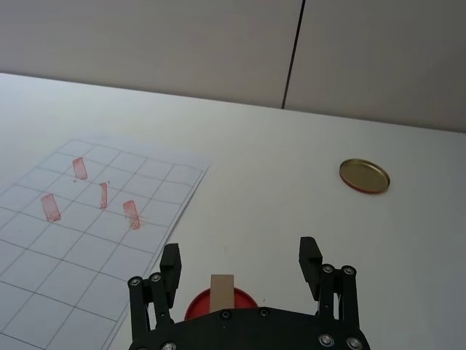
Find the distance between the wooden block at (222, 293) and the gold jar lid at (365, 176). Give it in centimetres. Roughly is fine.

25 centimeters.

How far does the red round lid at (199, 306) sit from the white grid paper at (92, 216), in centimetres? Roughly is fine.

15 centimeters.

